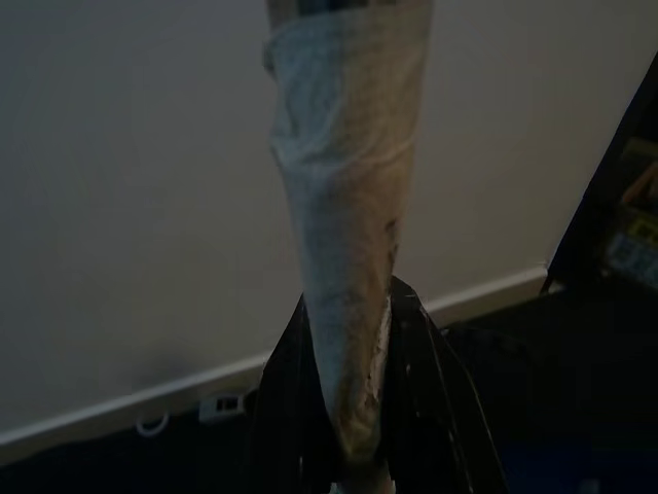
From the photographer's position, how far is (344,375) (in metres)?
0.06

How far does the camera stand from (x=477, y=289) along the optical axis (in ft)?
2.72

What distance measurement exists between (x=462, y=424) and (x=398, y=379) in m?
0.01

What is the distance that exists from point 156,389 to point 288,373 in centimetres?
73.8

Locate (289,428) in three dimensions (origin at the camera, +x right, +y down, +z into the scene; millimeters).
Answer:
(-6, 27, 60)

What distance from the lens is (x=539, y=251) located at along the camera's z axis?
2.668 feet

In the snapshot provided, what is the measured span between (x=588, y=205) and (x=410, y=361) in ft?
2.71

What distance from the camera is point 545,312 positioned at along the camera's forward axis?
880 millimetres

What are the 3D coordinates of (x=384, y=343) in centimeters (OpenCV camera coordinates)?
(0.9, 1.6, 6.9)

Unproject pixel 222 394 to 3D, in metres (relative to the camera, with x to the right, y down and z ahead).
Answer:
(-0.196, 0.274, 0.758)

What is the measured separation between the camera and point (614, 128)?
641 millimetres

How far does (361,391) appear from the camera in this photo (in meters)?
0.06

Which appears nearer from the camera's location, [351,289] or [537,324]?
[351,289]

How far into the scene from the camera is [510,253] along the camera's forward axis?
2.584 feet

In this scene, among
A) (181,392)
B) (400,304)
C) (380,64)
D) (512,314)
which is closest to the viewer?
(380,64)

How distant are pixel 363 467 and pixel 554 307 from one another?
947mm

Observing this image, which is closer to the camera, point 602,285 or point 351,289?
point 351,289

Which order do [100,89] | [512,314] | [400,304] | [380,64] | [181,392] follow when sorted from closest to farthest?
1. [380,64]
2. [400,304]
3. [100,89]
4. [181,392]
5. [512,314]

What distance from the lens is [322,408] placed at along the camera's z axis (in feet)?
0.21

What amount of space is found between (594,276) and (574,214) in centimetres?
24.7

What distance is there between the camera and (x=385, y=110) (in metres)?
0.06

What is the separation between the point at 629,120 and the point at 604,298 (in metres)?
0.42

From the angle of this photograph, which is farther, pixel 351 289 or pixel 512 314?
pixel 512 314
